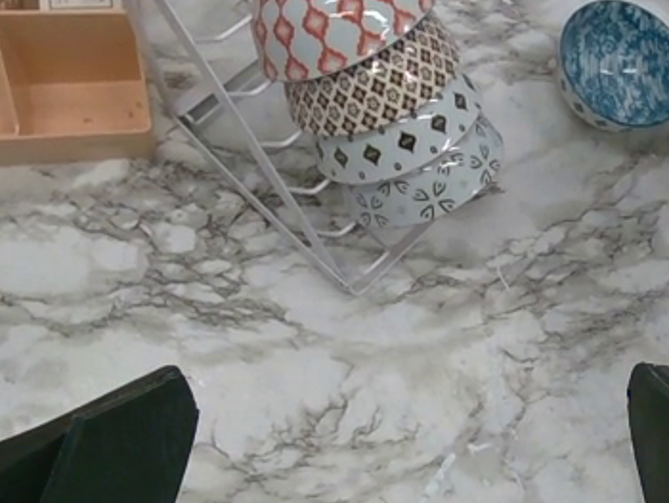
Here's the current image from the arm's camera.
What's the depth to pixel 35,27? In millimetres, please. 517 millimetres
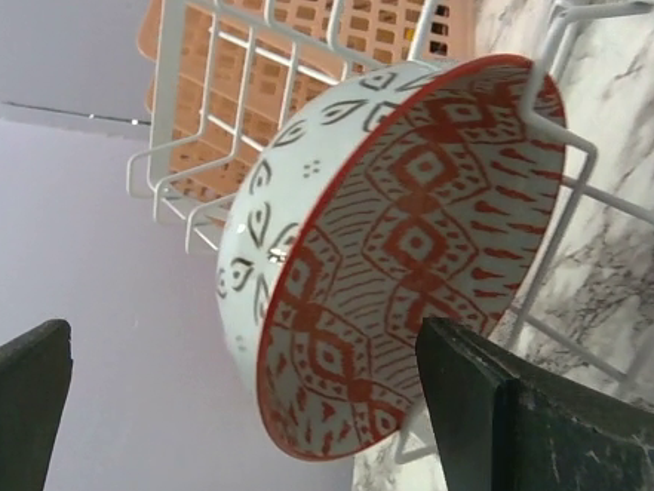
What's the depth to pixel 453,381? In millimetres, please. 127 millimetres
